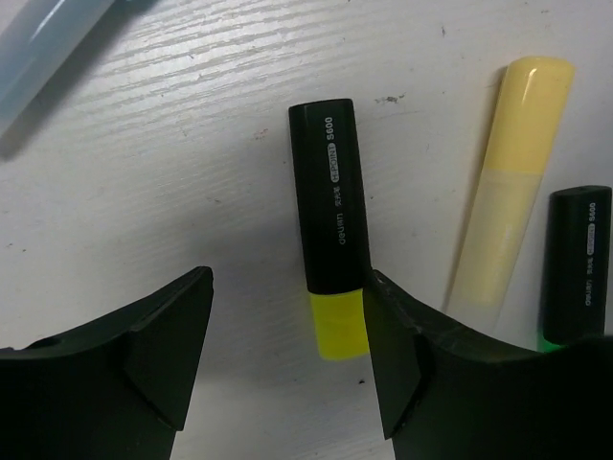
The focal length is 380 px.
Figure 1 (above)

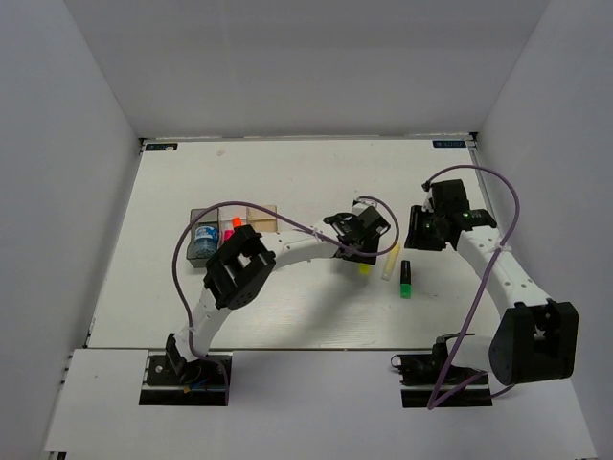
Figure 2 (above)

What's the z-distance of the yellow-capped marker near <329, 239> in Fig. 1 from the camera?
144 mm.

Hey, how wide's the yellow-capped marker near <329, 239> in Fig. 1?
25 mm.

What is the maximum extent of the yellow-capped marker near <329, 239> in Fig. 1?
104 mm.

